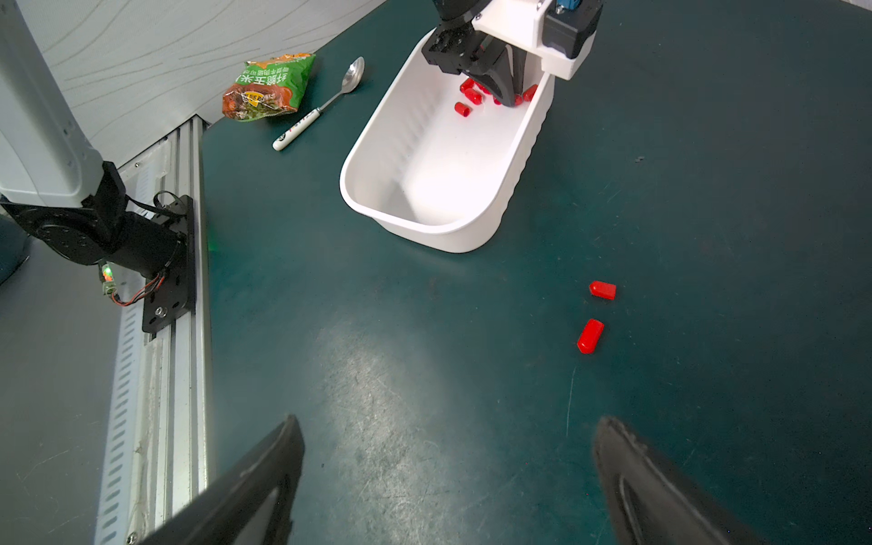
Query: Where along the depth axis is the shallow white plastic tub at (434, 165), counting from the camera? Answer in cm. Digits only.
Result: 36.7
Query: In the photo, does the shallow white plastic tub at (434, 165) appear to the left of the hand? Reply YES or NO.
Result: YES.
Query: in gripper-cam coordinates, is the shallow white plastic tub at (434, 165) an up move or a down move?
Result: up
